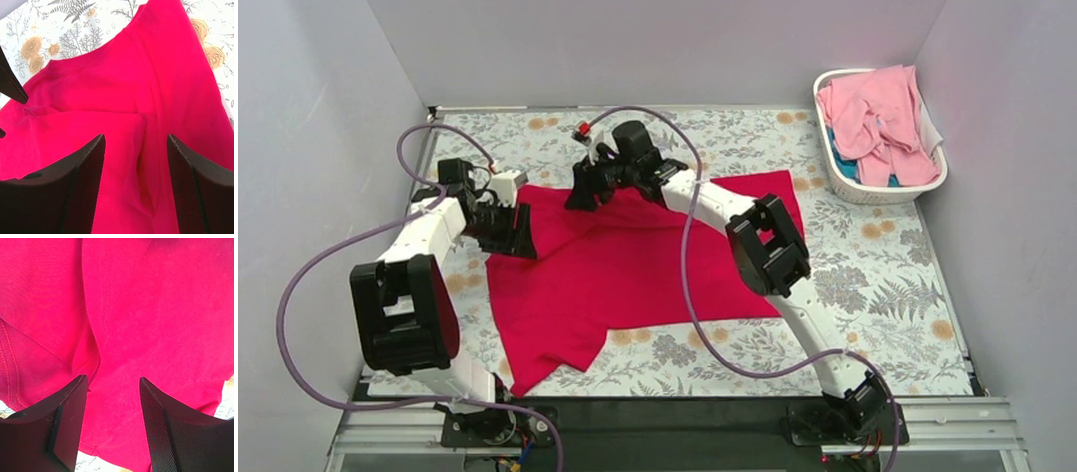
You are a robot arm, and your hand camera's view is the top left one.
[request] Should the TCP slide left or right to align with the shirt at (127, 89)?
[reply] Left.
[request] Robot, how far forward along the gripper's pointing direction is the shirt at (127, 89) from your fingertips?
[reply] ~0.091 m.
